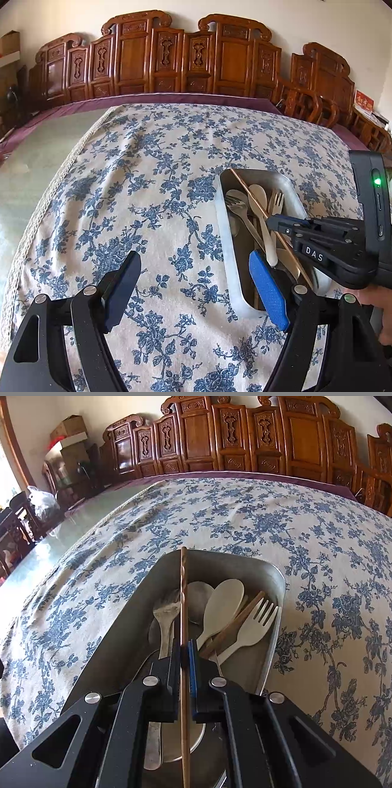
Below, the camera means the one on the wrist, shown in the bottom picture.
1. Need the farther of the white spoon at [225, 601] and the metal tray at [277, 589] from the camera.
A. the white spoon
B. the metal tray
A
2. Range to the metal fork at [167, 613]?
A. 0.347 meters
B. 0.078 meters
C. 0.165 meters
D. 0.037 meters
C
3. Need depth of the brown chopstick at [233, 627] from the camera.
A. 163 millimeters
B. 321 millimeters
A
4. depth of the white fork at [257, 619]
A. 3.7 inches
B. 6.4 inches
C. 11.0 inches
B
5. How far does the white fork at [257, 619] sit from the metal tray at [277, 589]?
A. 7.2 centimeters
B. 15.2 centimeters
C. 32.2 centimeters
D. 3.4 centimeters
D
